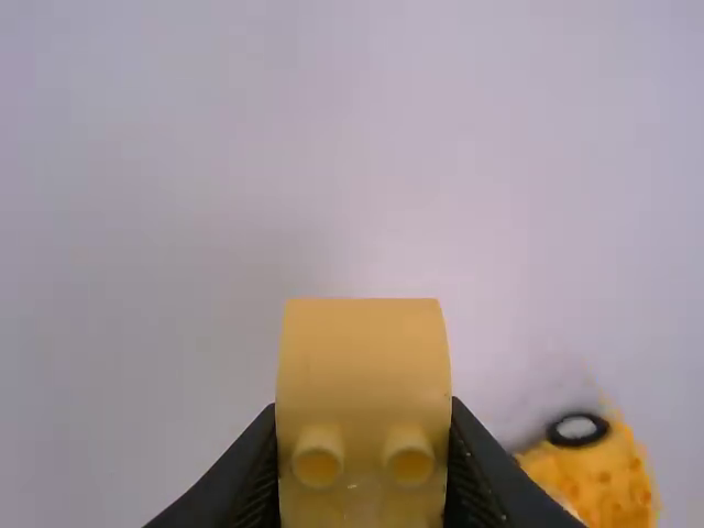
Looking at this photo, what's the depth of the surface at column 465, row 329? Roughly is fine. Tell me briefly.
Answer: Depth: 21 cm.
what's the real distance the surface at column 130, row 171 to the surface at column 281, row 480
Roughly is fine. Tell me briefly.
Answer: approx 17 cm
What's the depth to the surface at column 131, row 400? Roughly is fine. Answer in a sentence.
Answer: That's 20 cm.
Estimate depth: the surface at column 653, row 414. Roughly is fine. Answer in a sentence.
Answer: I'd say 23 cm.
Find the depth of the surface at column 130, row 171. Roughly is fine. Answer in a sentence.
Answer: That's 20 cm.
